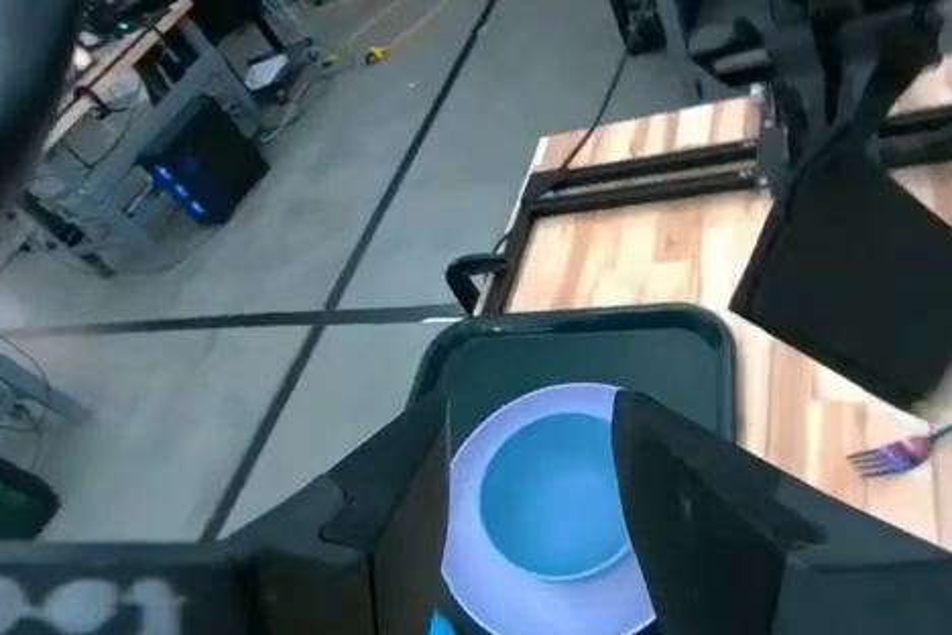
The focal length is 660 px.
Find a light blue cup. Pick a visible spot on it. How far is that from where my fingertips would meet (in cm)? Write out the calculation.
Where the fingertips would meet: pixel (537, 423), depth ≈ 11.0 cm
Light blue cup: pixel (550, 497), depth ≈ 60.2 cm
Ahead = object depth - fingertip depth = 60.2 - 11.0 = 49.2 cm
Right of the fingertips ≈ 5.7 cm
Down from the fingertips ≈ 15.4 cm
Distance = √(ahead² + right² + down²) = √(49.2² + 5.7² + 15.4²) = 51.9 cm
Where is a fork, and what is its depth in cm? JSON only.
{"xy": [894, 456], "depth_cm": 52.5}
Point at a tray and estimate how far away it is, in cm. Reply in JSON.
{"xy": [656, 351], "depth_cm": 68.5}
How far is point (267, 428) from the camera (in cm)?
215.4
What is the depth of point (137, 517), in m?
2.166
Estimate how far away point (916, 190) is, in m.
0.676
